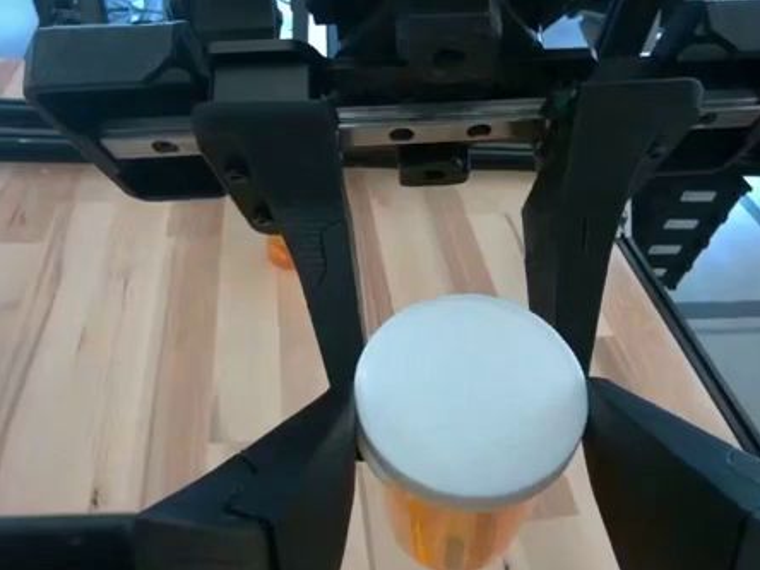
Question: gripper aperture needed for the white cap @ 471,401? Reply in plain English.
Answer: Width-wise, the white cap @ 471,401 comes in at 4.0 cm.

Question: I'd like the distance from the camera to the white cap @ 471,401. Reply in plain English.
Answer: The range from the camera to the white cap @ 471,401 is 9.7 cm.

